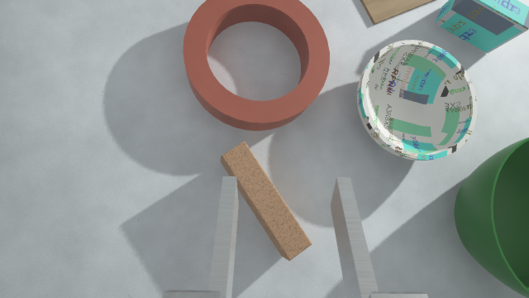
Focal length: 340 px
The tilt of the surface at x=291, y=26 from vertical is 0°.
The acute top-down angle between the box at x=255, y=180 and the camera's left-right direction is 56°.
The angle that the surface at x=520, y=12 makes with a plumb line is 90°.
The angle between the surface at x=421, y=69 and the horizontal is 43°.
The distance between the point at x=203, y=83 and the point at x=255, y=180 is 7.7 centimetres.
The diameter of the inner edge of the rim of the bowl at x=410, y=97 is 8.6 centimetres.
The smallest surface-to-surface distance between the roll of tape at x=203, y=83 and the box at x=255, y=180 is 1.5 centimetres.
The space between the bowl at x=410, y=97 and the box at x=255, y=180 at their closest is 8.2 centimetres.
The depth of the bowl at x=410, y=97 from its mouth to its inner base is 2.8 centimetres.
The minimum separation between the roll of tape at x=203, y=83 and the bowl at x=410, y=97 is 2.4 centimetres.
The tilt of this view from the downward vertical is 14°.
